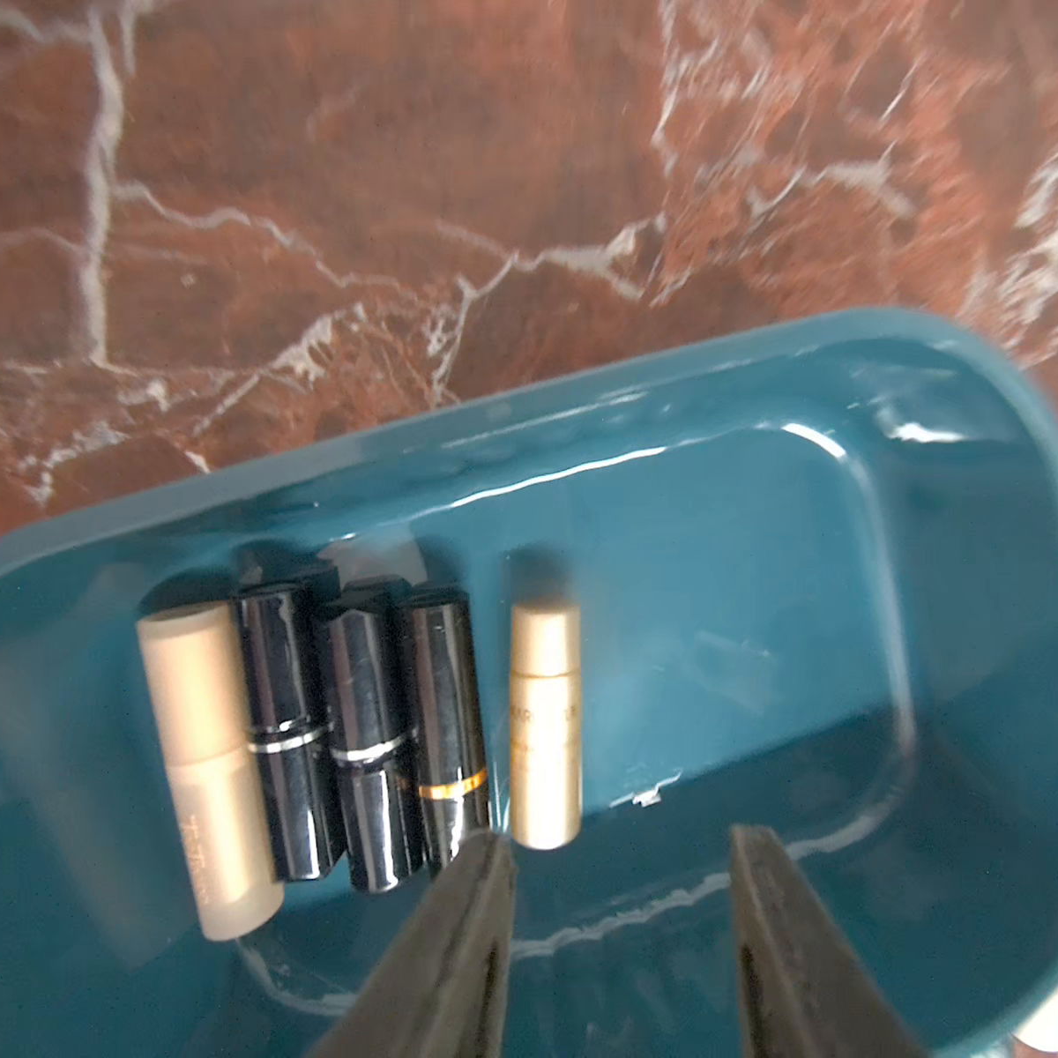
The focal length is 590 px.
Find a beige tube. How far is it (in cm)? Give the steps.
Location: (191, 644)
Opposite edges: (182, 608), (248, 931)
Size in pixels = sqrt((248 - 182)^2 + (931 - 608)^2) = 330 px
Actual size ≈ 8.6 cm
Depth = focal length * actual size / size in pixels = 590 * 8.6 / 330 = 15.4 cm
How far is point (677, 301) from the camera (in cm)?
17.8
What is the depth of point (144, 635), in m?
0.149
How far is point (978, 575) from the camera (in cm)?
15.8
